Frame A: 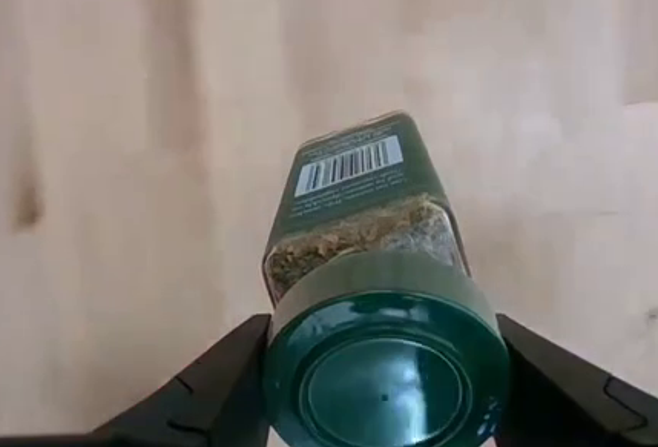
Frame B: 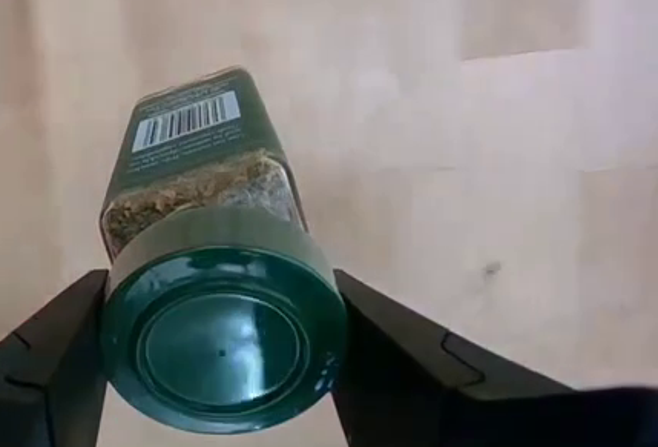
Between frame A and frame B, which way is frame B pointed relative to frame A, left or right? right
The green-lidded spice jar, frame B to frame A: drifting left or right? right
